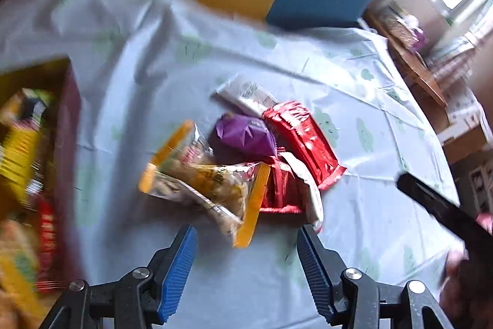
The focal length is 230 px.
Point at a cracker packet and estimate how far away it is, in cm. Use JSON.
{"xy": [182, 172], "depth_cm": 17.6}
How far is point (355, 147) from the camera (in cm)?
32.8
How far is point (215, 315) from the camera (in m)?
0.160
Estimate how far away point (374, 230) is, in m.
0.275
